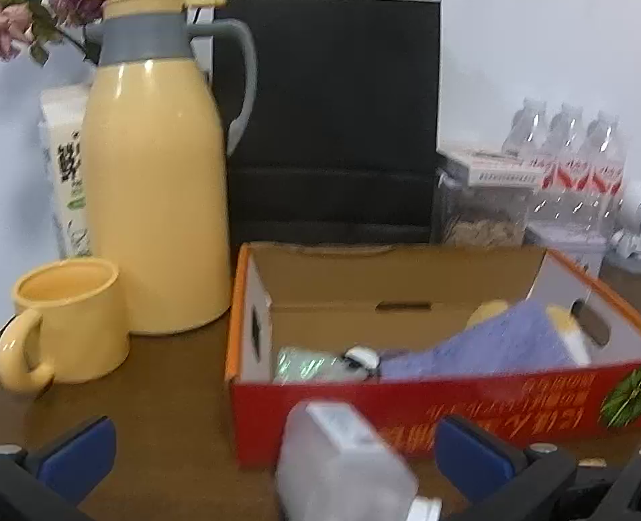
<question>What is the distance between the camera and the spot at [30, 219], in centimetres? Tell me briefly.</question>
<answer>Along the camera's viewing axis, the spot at [30, 219] is 68.0 centimetres out.</answer>
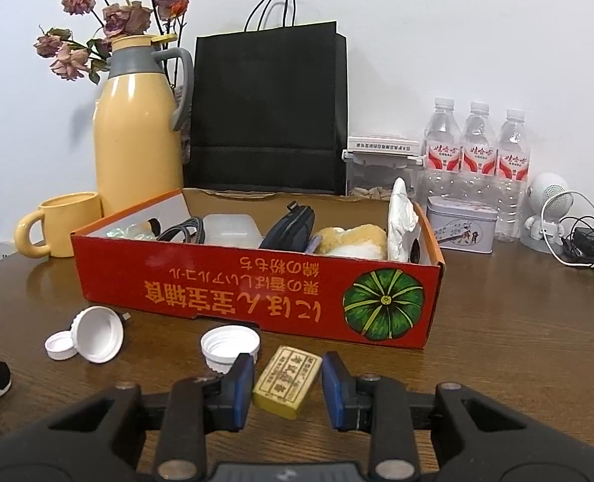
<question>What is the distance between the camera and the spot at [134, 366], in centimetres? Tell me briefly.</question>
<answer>Along the camera's viewing axis, the spot at [134, 366] is 23.7 centimetres out.</answer>
